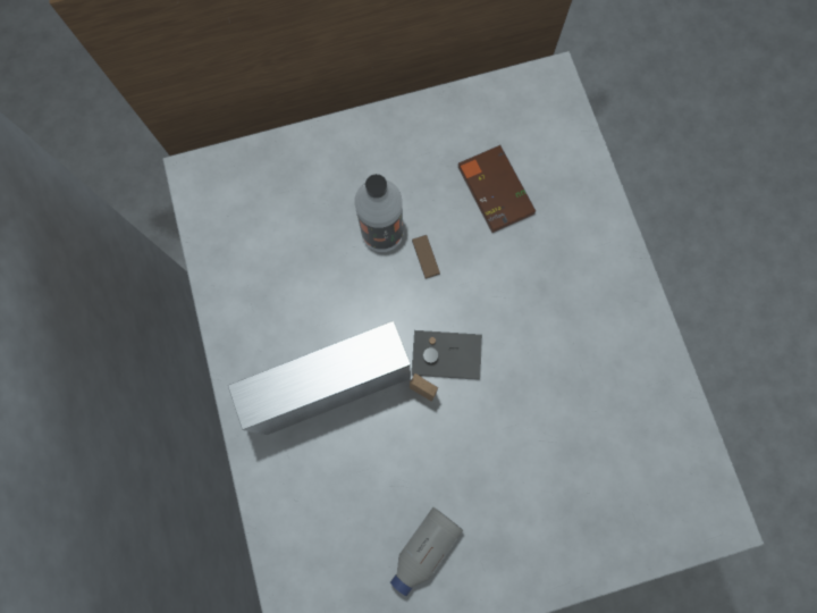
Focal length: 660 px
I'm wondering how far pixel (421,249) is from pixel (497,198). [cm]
Roughly 15.0 centimeters

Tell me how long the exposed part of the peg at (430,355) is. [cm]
Roughly 1.6 centimeters

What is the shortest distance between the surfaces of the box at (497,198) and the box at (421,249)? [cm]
Roughly 9.9 centimeters

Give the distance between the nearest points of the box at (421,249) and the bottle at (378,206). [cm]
Roughly 1.6 centimeters

